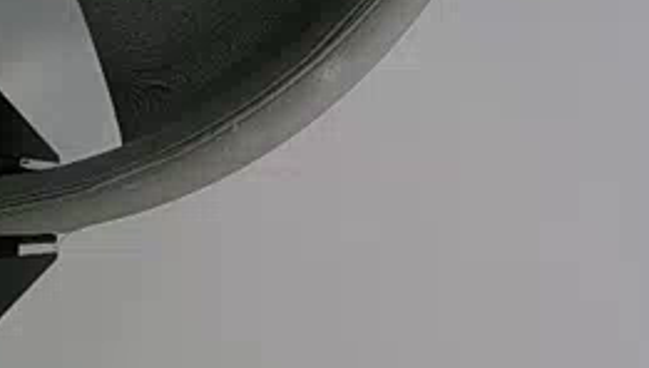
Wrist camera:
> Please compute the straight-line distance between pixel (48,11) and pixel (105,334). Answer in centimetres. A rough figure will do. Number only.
22
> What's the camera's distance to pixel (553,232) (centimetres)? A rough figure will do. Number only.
40
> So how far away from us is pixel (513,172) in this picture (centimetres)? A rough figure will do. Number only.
39
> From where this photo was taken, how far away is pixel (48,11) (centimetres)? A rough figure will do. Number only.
33
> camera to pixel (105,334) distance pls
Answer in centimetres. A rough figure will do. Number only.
36
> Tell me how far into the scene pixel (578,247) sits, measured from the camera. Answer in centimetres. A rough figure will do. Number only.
41
